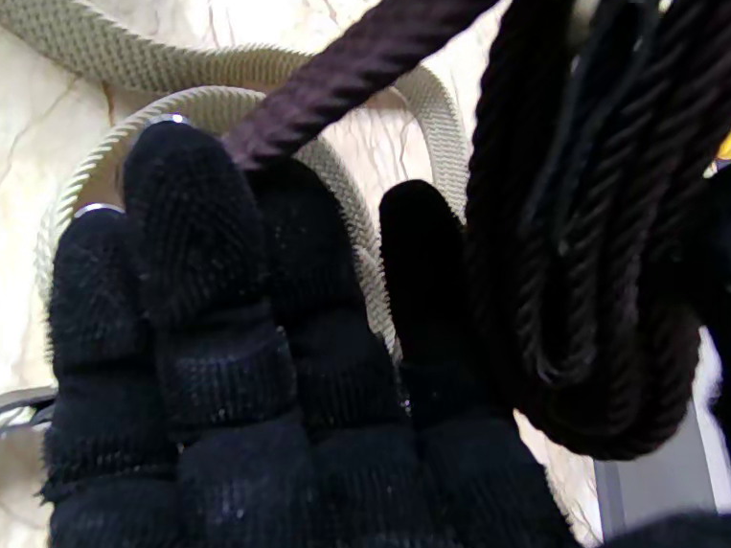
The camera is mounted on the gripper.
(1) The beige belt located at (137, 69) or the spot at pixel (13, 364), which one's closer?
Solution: spot at pixel (13, 364)
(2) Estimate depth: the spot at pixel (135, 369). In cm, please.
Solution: 7.4
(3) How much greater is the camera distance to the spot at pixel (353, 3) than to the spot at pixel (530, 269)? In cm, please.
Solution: 29.0
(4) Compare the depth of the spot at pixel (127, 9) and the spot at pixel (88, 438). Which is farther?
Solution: spot at pixel (127, 9)
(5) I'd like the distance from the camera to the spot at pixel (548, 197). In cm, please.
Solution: 7.6
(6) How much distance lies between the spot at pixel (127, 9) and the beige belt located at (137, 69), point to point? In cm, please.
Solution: 4.9
